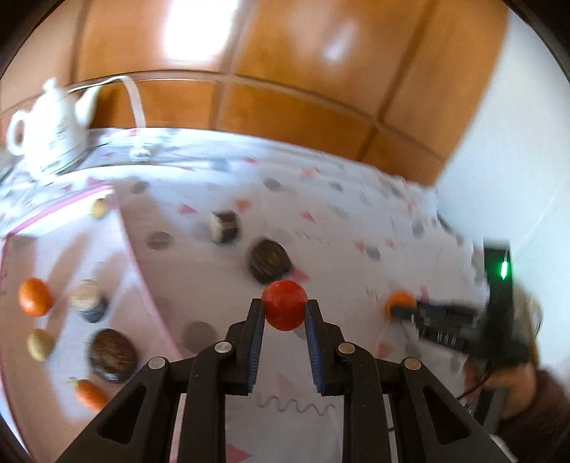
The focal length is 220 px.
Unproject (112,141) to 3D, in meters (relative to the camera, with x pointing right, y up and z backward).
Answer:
(-0.369, 0.231, -0.324)

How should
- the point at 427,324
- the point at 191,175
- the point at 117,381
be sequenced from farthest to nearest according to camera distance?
the point at 191,175
the point at 427,324
the point at 117,381

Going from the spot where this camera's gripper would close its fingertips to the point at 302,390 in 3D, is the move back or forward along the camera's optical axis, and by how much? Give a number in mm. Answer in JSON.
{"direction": "forward", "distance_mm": 31}

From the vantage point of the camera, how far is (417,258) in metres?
0.373

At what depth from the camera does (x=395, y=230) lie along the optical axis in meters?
0.403

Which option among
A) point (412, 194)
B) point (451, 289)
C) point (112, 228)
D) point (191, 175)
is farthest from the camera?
point (412, 194)

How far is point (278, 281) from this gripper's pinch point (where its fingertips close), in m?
0.015

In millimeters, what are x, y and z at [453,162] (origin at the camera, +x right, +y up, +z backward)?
(638, 321, -585)

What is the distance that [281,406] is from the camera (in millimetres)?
147

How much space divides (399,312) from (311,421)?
157 millimetres

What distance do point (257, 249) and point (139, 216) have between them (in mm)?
162

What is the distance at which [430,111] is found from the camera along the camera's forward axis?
17.32 inches

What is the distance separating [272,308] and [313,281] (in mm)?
144

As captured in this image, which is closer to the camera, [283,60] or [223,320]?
[223,320]

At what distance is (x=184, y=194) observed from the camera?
287 millimetres

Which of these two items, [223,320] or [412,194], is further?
[412,194]

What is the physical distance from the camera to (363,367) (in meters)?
0.064

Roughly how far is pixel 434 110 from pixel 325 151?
0.387 m

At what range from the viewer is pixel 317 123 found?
454 millimetres

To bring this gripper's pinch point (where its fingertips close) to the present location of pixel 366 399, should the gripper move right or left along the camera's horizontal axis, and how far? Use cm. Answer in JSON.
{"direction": "right", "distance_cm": 2.4}

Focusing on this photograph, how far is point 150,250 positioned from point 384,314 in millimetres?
291

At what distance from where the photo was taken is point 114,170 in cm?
25.4

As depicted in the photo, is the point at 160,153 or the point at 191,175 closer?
the point at 191,175

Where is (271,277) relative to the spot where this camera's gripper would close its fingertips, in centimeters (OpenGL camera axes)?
(-1.2, 0.5, -9.2)

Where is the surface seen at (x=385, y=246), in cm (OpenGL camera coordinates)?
(18.4, 0.3, -36.2)

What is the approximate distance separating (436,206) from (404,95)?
347 mm

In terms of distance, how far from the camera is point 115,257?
18.3 cm
